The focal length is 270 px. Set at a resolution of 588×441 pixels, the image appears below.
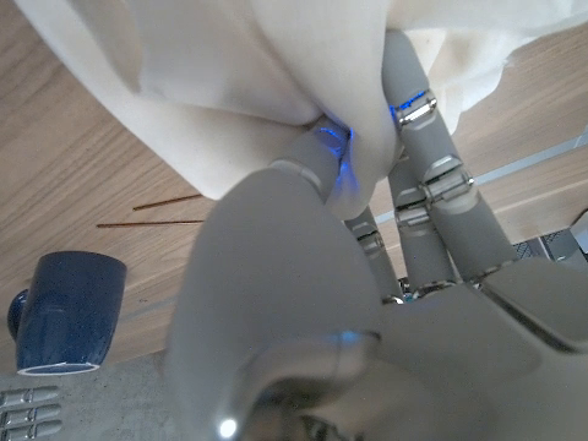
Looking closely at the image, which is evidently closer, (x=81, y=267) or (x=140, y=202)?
(x=140, y=202)

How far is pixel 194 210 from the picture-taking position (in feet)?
0.892

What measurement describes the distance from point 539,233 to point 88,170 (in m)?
0.624

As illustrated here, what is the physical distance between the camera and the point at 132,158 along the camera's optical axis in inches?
8.38

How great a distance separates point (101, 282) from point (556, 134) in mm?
483

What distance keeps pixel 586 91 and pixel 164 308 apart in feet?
1.963

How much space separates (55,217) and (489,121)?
384 mm

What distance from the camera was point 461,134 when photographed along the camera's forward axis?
228 mm

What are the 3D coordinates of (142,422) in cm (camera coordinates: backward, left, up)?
(-101.1, 55.4, -68.4)

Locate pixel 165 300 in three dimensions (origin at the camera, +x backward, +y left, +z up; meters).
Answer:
(-0.468, 0.213, -0.125)

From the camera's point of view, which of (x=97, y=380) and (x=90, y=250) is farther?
(x=97, y=380)

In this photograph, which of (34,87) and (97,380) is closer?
(34,87)

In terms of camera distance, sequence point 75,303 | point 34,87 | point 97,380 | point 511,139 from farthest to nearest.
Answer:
point 97,380, point 75,303, point 511,139, point 34,87

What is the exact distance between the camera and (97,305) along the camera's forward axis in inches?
11.89

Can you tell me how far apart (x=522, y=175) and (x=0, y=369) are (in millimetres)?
1144

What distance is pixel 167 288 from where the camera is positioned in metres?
0.427

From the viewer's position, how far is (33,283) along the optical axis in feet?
0.978

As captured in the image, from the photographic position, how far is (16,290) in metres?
0.370

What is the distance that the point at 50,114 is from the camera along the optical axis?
0.179 metres

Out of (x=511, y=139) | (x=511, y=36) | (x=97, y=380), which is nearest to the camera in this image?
(x=511, y=36)

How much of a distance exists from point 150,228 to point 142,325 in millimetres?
377

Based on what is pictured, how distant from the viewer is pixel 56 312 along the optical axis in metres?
0.281

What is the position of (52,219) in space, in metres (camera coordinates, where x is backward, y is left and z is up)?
(-0.260, 0.216, 0.000)
